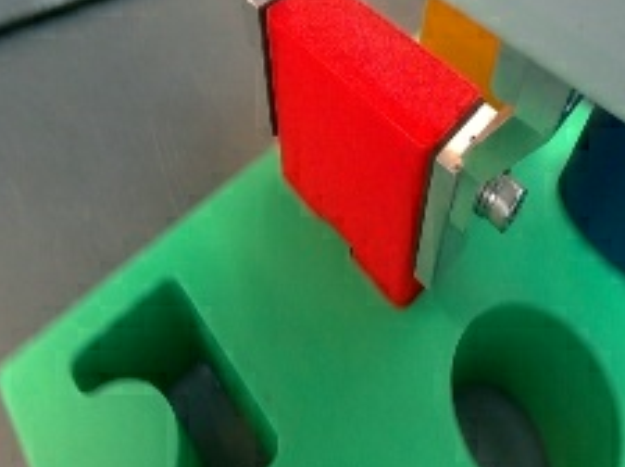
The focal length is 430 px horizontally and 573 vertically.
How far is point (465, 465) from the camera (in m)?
0.122
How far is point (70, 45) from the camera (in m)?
0.281
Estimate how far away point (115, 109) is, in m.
0.256
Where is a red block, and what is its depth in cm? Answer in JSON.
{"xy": [365, 112], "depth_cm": 11.4}
